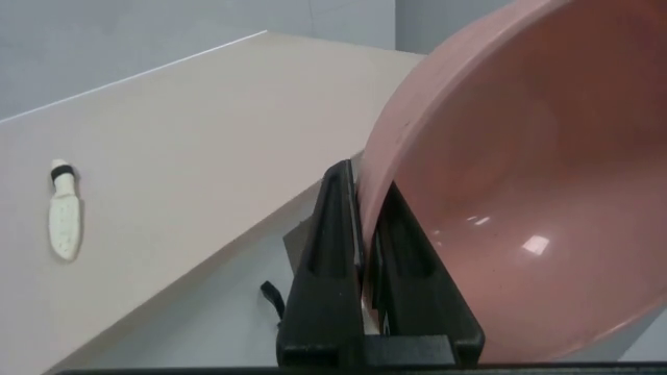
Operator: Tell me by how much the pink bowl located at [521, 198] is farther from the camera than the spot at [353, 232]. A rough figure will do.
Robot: Approx. 72 millimeters
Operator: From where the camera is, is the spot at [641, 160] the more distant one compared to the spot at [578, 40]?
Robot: Yes
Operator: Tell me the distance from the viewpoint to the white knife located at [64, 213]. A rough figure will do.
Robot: Approx. 337 millimeters
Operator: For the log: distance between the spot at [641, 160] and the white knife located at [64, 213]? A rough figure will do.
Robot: Approx. 442 millimeters
